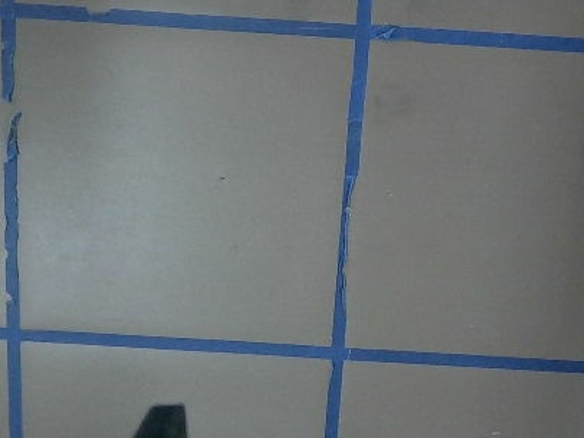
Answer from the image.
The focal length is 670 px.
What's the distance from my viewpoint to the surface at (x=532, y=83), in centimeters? 45.9 cm
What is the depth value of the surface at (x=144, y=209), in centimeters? 50.1 cm
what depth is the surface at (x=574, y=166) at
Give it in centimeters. 47.3 cm
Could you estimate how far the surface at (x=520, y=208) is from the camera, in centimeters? 48.3 cm
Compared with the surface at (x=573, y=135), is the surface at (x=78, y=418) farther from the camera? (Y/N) Y
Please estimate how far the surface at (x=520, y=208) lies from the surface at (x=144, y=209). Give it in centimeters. 27.5 cm
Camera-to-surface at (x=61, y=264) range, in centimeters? 51.5 cm
